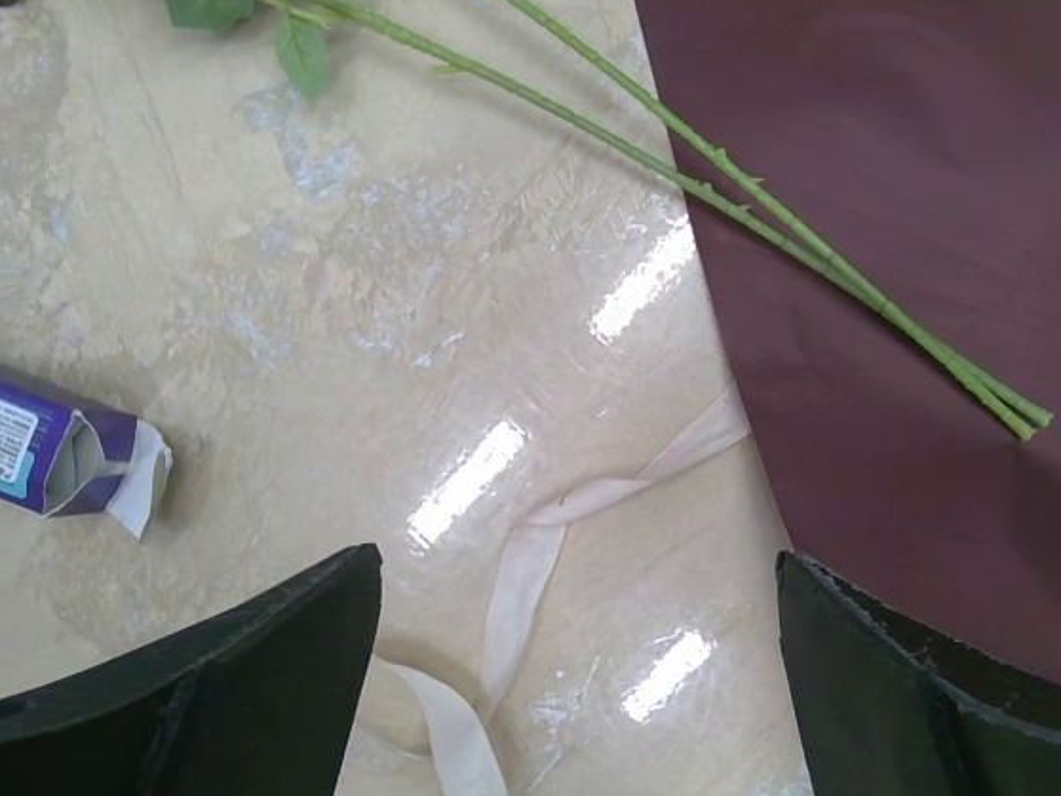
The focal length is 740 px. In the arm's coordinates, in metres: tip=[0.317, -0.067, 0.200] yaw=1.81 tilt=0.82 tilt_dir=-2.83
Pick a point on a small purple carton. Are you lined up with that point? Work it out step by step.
Small purple carton: pixel (75, 456)
Going straight down, the gripper lands at: (624, 488)
Error right in the image ~ -0.224 m
Error up in the image ~ 0.014 m
Image right, in the arm's axes = (cos(yaw), sin(yaw)) = (cos(1.81), sin(1.81)) = (-0.237, 0.972)
Image up, in the arm's axes = (-sin(yaw), cos(yaw)) = (-0.972, -0.237)
Move = error right * image right + error up * image up = -0.224 * (-0.237, 0.972) + 0.014 * (-0.972, -0.237) = (0.039, -0.221) m
New position = tip + move = (0.317, -0.067) + (0.039, -0.221) = (0.356, -0.288) m
Length of the move = sqrt(0.039**2 + (-0.221)**2) = 0.224 m
Lined up (within 0.02 m)? 0.224 >= 0.02, so no
